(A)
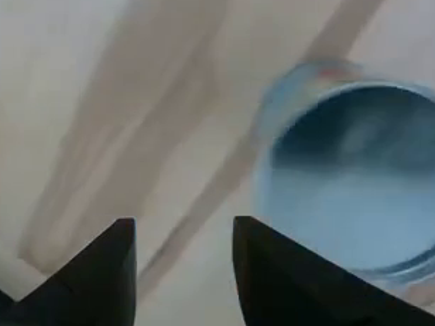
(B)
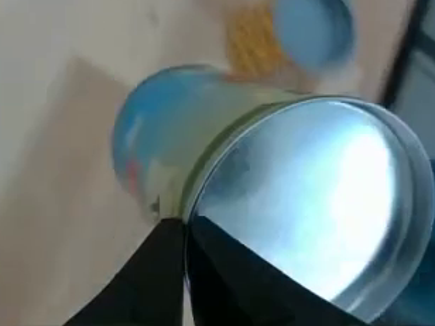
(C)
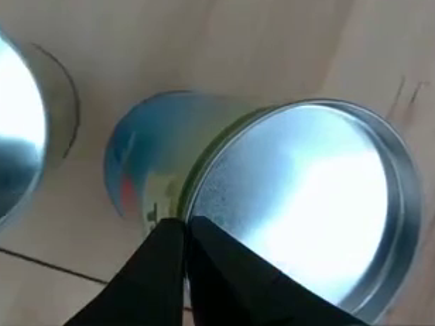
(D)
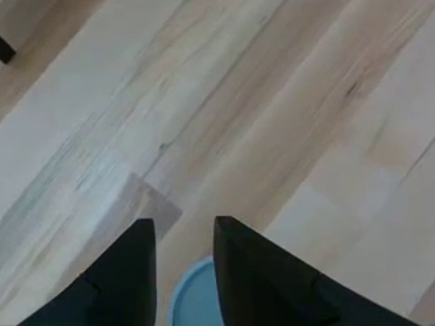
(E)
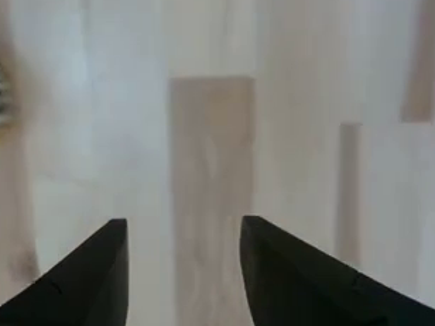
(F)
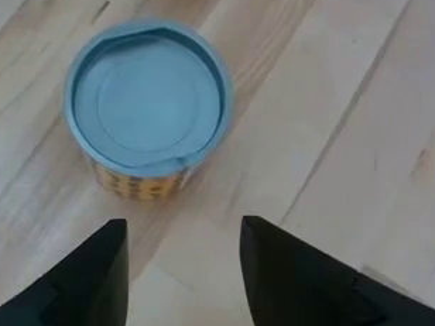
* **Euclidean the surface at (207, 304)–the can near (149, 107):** 10 centimetres
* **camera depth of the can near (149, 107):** 18 centimetres
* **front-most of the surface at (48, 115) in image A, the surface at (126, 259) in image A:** the surface at (126, 259) in image A
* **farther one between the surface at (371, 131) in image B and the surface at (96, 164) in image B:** the surface at (96, 164) in image B
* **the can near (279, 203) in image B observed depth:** 13 centimetres
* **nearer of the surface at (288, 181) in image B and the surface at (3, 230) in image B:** the surface at (288, 181) in image B
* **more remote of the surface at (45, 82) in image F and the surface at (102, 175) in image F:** the surface at (45, 82) in image F
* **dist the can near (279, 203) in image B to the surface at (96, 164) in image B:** 18 centimetres
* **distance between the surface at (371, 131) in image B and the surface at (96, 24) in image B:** 21 centimetres
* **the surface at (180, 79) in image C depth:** 26 centimetres
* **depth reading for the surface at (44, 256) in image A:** 28 centimetres
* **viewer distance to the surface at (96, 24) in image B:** 28 centimetres
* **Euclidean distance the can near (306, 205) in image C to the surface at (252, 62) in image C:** 15 centimetres
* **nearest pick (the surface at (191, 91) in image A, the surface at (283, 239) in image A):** the surface at (283, 239) in image A
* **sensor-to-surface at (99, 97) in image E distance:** 25 centimetres
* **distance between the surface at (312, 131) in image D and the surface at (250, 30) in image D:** 8 centimetres
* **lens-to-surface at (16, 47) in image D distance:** 30 centimetres
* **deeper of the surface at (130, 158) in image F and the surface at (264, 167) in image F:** the surface at (264, 167) in image F
